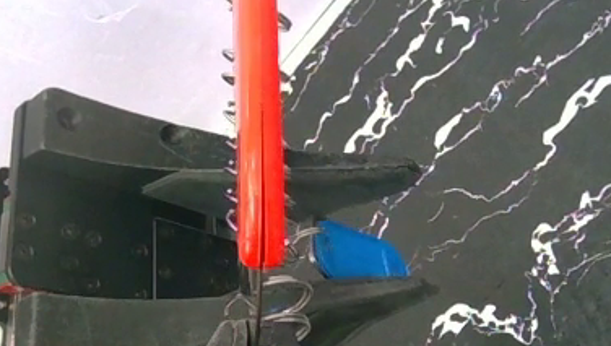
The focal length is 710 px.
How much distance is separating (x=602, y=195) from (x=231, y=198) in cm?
25.7

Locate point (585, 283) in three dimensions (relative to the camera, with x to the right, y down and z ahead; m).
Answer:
(0.155, 0.062, 0.388)

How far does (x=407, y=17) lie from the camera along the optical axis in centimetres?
52.5

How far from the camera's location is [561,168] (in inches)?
16.47

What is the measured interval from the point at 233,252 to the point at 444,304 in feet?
0.718

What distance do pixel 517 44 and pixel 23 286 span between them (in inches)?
14.19

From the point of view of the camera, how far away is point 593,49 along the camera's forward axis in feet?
1.413

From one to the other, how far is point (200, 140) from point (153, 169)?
1.9cm

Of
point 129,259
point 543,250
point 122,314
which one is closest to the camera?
point 122,314

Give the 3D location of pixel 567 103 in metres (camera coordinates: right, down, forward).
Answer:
(0.156, -0.041, 0.429)

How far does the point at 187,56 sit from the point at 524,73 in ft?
0.920

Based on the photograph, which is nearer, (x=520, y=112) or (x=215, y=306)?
(x=215, y=306)

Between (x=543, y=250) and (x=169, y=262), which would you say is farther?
(x=543, y=250)

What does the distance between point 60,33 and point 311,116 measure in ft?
0.647

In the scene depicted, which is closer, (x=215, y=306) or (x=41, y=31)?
(x=215, y=306)

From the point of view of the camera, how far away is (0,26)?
513 mm

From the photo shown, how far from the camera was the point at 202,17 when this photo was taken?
58.4 cm

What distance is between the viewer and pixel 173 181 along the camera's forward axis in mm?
221

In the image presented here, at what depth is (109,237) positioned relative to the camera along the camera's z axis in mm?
221

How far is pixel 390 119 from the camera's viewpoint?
506 mm

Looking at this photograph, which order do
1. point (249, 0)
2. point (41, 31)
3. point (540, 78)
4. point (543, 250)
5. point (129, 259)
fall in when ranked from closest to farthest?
point (249, 0) → point (129, 259) → point (543, 250) → point (540, 78) → point (41, 31)

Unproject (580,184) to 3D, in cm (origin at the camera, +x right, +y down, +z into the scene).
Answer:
(15.8, 0.7, 40.8)

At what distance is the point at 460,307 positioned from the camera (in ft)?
1.405
